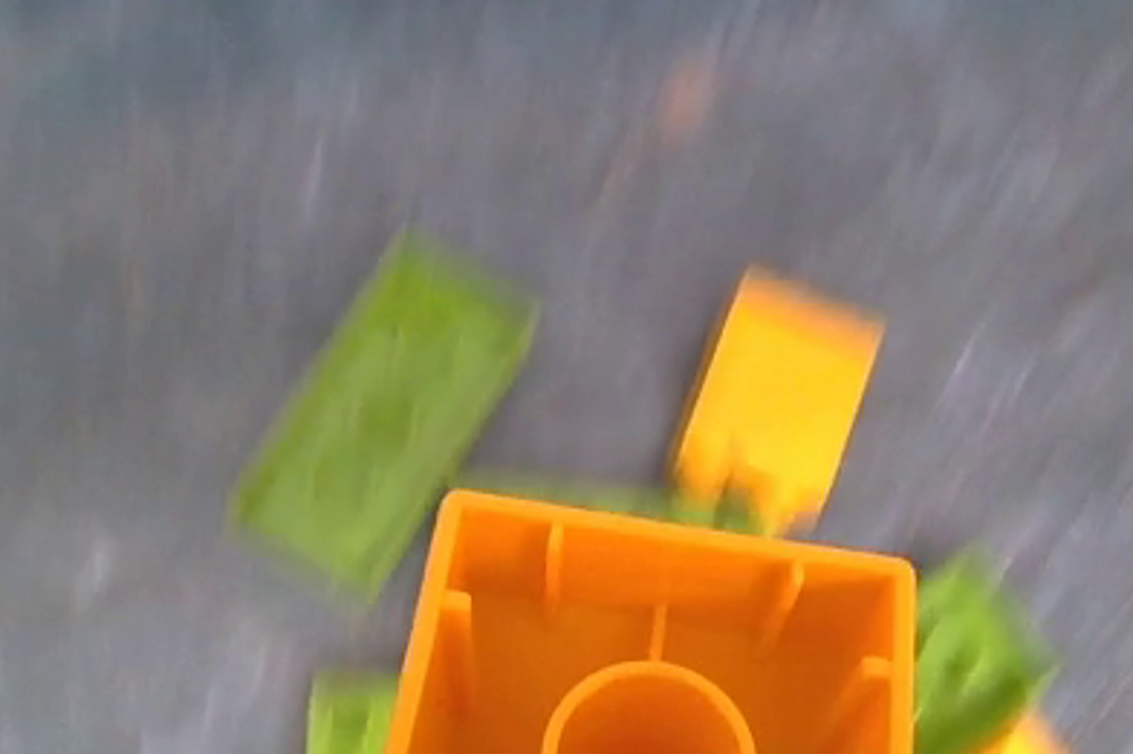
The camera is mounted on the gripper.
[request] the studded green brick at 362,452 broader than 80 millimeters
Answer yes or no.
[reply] no
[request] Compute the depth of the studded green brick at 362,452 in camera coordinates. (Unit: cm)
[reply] 22.1 centimeters
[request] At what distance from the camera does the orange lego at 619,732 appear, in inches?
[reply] 3.0 inches
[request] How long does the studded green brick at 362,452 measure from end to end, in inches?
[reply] 2.6 inches
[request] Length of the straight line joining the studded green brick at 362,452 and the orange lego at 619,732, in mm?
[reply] 153 millimeters
